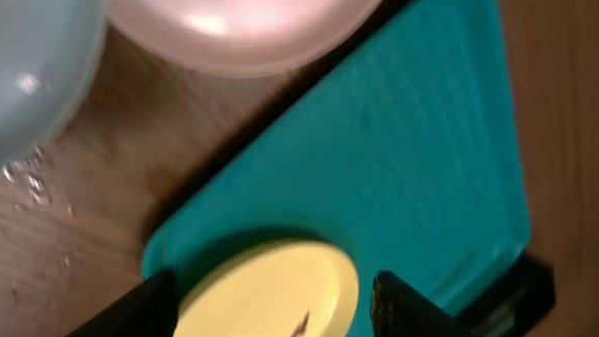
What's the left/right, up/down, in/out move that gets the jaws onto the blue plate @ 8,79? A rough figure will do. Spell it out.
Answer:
left: twelve centimetres, then up: four centimetres, then forward: eight centimetres
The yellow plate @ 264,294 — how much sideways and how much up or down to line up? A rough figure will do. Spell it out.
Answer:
left: one centimetre, then down: fourteen centimetres
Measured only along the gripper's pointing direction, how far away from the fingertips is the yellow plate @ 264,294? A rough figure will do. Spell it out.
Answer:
thirteen centimetres
